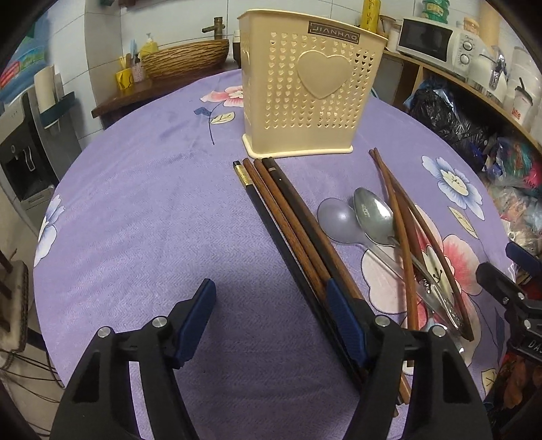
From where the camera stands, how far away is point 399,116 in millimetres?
380

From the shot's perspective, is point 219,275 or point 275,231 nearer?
point 219,275

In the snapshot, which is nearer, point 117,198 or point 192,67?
point 117,198

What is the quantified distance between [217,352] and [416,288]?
0.478 ft

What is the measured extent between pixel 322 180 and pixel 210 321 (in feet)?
0.524

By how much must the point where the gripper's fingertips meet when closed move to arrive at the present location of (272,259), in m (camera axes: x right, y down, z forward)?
(0.001, -0.013, 0.012)

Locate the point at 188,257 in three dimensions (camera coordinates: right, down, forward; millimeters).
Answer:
(-59, 21, 138)

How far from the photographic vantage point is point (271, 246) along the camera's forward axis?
0.149 meters

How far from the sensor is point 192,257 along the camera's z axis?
13.8cm

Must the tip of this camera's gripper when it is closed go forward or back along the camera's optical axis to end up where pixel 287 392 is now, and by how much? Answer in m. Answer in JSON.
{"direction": "back", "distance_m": 0.042}

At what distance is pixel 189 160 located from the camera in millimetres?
209

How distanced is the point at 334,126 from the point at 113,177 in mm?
263

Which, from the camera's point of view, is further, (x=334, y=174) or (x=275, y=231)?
(x=334, y=174)

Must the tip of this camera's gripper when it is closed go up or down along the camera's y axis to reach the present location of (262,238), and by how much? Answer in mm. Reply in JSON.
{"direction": "up", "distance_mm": 26}

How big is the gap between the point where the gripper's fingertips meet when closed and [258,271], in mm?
11

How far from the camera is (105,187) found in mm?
179

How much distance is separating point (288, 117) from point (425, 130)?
1.342 ft

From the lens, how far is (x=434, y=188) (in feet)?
0.707

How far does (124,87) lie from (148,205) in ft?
3.374

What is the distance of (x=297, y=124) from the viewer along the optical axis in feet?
0.632

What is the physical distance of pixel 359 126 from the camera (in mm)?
297

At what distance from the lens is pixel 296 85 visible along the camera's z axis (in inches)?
6.21

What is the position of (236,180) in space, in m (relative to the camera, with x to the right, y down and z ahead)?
(-0.033, -0.044, 0.190)

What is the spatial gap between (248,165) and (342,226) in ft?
0.356

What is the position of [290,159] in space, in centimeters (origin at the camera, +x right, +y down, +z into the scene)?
(2.0, -7.3, 21.7)

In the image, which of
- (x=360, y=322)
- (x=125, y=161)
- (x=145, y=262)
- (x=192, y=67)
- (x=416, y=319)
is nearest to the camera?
(x=360, y=322)

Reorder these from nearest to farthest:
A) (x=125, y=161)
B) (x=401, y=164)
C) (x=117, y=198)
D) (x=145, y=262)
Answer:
(x=145, y=262) < (x=117, y=198) < (x=125, y=161) < (x=401, y=164)
